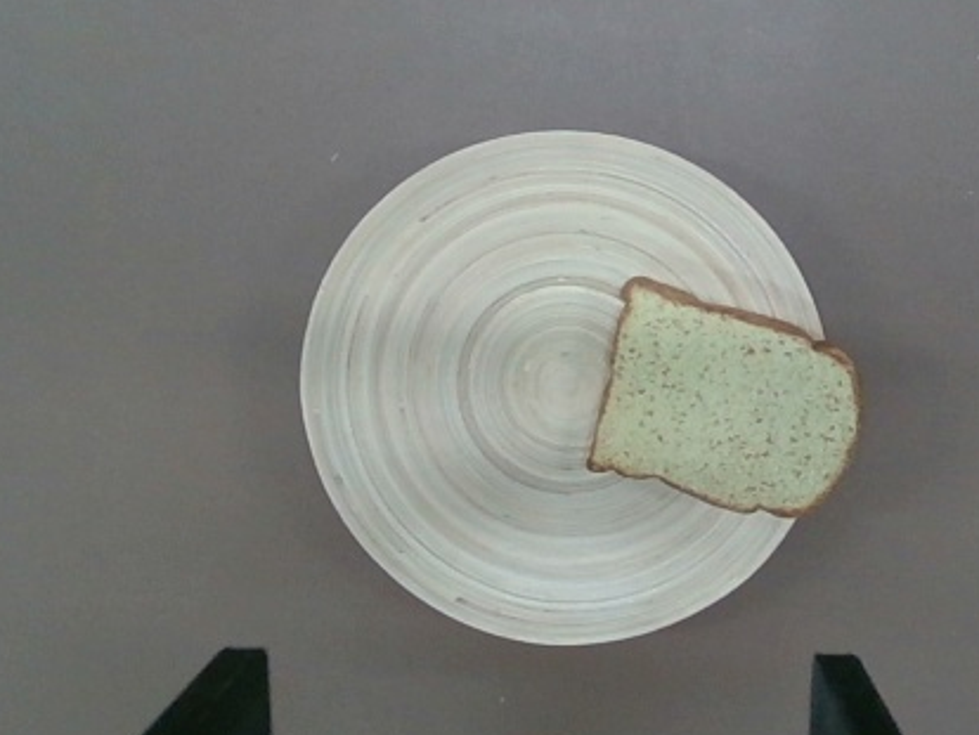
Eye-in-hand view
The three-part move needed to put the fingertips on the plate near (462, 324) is 7.3 centimeters to the left, 2.9 centimeters up and 37.8 centimeters forward.
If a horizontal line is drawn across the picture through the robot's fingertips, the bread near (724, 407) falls above it.
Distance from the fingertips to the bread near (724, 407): 35.4 centimeters.
